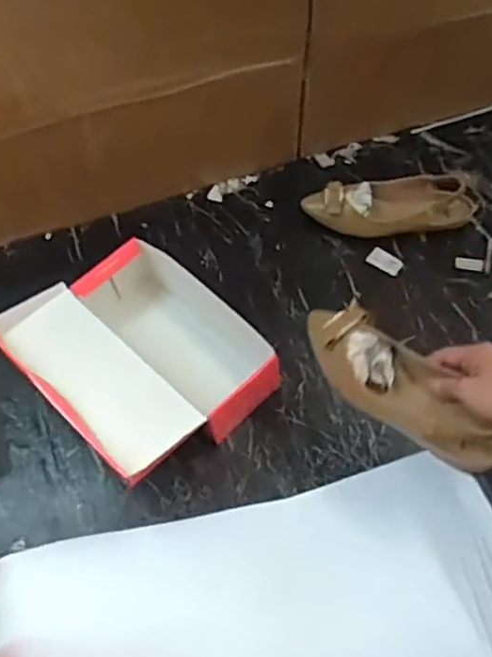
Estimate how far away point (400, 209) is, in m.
1.014
